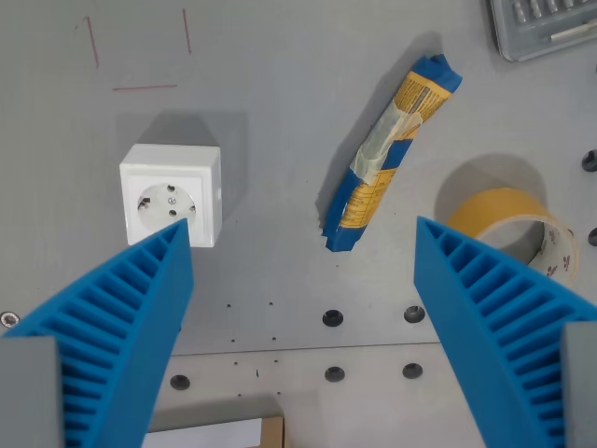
the grey tool case camera range:
37.6cm
the white wall socket distance from lens:
40.3cm
viewer distance to the table at <280, 112>:
41.3cm
